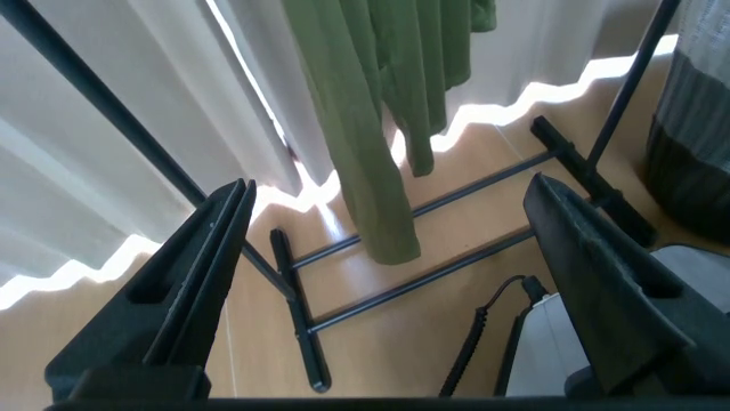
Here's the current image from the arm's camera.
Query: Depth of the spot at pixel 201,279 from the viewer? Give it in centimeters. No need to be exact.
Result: It's roughly 12 centimeters from the lens.
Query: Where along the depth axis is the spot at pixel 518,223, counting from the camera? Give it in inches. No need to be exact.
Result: Its depth is about 31 inches.
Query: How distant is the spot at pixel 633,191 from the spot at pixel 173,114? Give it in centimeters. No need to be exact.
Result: Roughly 94 centimeters in a straight line.
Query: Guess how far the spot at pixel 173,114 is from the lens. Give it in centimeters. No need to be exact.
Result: Looks like 64 centimeters.
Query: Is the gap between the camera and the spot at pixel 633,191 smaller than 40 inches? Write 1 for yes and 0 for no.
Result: 1
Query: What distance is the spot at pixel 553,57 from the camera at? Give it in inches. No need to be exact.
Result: 32 inches, roughly.
